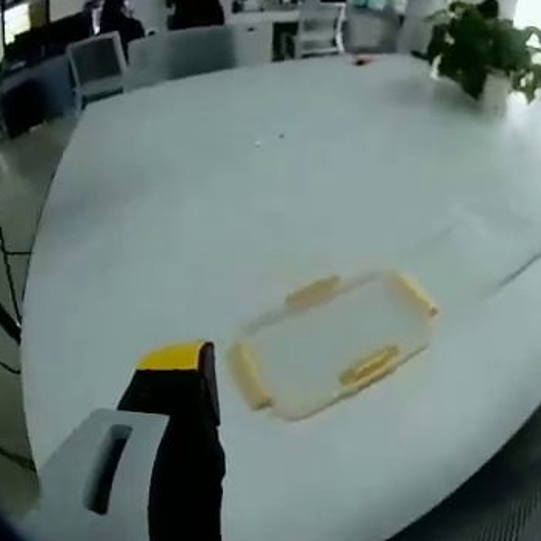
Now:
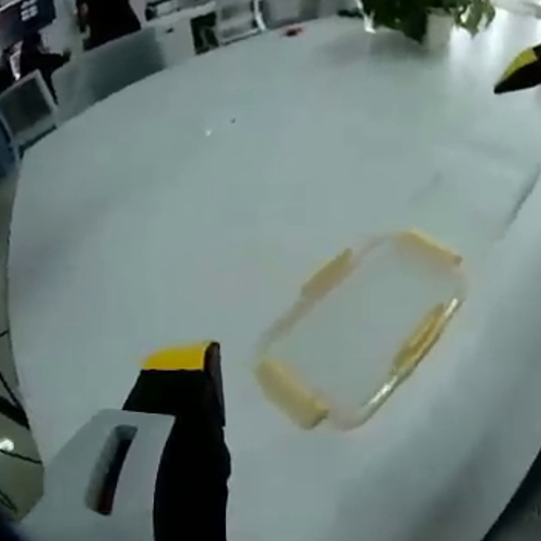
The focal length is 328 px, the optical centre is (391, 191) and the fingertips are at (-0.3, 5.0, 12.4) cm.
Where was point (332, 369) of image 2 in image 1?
[290, 370]
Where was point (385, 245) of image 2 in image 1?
[375, 282]
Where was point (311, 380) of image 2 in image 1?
[269, 374]
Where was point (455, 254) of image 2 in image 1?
[432, 306]
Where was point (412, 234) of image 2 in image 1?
[400, 278]
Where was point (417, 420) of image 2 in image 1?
[350, 433]
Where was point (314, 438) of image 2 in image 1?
[259, 420]
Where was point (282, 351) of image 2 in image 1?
[255, 344]
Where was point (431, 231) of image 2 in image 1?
[419, 279]
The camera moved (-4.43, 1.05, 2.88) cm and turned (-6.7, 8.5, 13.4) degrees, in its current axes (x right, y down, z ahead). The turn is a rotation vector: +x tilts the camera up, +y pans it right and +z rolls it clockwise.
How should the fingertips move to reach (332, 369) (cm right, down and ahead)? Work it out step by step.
Same point in image 1: (290, 370)
Lens distortion: large, but it has little effect on this depth
With the camera's turn undone = (290, 370) rotated by (6.7, -8.5, -13.4) degrees = (283, 354)
Disparity in x = 283 - 332 = -49 px
Pixels from centre = 283 - 391 = -108 px
Depth = (focal length * move right - pixels from centre * move ahead) / disparity = (328 * (-4.43) - (-108) * 2.88) / (-49) = (-1453.04 - (-311.04)) / (-49) = -1142 / (-49) = 23.3 cm
Right of the camera: about -4.7 cm
Down from the camera: about 14.3 cm
From the fingertips = (right, down, depth) - fingertips = (-4.7, 14.3, 23.3) - (-0.3, 5.0, 12.4) = (-4.4, 9.3, 10.9) cm
Is that point where the fingertips would close? no
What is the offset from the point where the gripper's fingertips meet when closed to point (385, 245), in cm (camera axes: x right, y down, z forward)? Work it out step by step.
Same point in image 1: (375, 282)
Lens distortion: small
With the camera's turn undone = (375, 282) rotated by (6.7, -8.5, -13.4) degrees = (344, 250)
Disparity in x = 344 - 385 = -41 px
Pixels from centre = 344 - 391 = -47 px
Depth = (focal length * move right - pixels from centre * move ahead) / disparity = (328 * (-4.43) - (-47) * 2.88) / (-41) = (-1453.04 - (-135.36)) / (-41) = -1317.68 / (-41) = 32.1 cm
Right of the camera = (x - centre x) * depth / focal length = (385 - 391) * 32.1 / 328 = -0.6 cm
Down from the camera = (y - centre y) * depth / focal length = (245 - 191) * 32.1 / 328 = 5.3 cm
From the fingertips = (right, down, depth) - fingertips = (-0.6, 5.3, 32.1) - (-0.3, 5.0, 12.4) = (-0.3, 0.3, 19.7) cm
Is that point where the fingertips would close? no
